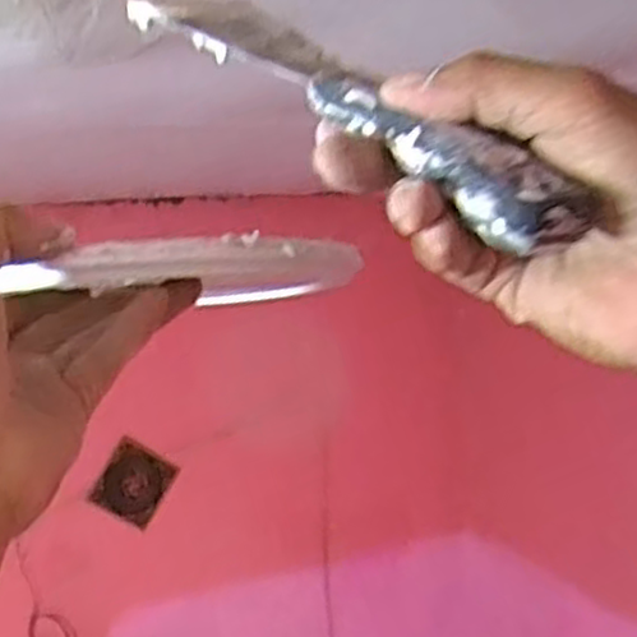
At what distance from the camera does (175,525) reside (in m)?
2.680

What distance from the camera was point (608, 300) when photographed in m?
0.246

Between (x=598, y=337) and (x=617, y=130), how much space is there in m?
0.054

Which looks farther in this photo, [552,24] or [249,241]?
[552,24]

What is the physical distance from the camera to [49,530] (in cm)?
252.0

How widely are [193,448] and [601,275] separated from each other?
8.272 feet

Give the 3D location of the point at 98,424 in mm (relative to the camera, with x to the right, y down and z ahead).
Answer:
(-615, 297, 2580)

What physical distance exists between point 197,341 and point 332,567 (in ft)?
2.679

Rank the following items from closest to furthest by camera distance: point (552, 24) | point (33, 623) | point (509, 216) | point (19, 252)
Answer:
1. point (509, 216)
2. point (19, 252)
3. point (552, 24)
4. point (33, 623)

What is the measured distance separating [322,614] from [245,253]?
2.691 meters

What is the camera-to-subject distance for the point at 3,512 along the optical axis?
10.10 inches

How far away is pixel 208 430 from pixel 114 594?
0.526 meters

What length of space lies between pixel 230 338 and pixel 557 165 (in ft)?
7.919

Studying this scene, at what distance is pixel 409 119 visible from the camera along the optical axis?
261 mm

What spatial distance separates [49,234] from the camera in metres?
0.309

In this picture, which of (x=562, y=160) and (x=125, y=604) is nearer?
(x=562, y=160)

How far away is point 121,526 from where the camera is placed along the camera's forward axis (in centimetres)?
261.8

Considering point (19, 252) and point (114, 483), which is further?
point (114, 483)

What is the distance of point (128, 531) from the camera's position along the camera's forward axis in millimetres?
2622

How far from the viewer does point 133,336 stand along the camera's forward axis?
1.048 ft

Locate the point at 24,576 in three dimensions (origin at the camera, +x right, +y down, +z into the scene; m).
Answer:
(-0.788, 0.692, 2.461)

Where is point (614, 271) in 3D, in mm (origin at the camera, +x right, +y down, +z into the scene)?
(77, -12, 248)

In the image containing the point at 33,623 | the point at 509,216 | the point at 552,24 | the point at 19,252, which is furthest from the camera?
the point at 33,623
